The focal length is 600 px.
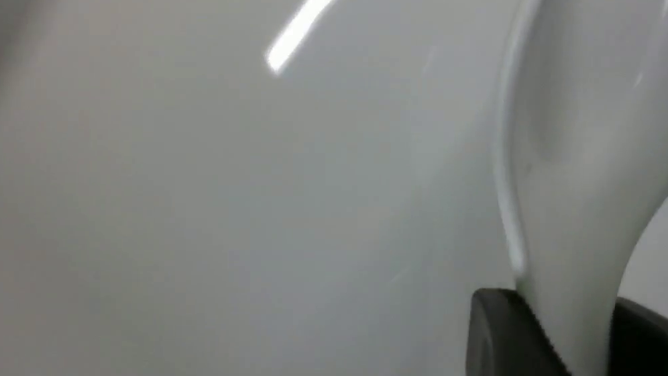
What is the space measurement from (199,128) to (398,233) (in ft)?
0.210

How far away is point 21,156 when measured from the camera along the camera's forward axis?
17.5cm

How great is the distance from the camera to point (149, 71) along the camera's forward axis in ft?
0.550

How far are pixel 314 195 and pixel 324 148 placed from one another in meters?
0.014

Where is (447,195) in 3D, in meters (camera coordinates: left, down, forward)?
(-0.032, 0.002, 0.173)

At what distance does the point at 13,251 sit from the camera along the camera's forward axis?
179 millimetres

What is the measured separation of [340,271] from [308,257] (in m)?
0.010

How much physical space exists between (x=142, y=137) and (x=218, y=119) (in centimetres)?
2.2

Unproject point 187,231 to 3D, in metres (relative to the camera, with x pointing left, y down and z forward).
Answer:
(0.043, 0.013, 0.176)

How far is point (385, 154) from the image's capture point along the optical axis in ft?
0.566

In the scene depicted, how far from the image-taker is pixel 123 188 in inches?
6.79

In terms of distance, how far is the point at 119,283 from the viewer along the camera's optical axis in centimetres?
17.9

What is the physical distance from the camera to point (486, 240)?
172 mm

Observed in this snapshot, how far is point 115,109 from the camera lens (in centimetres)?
16.9
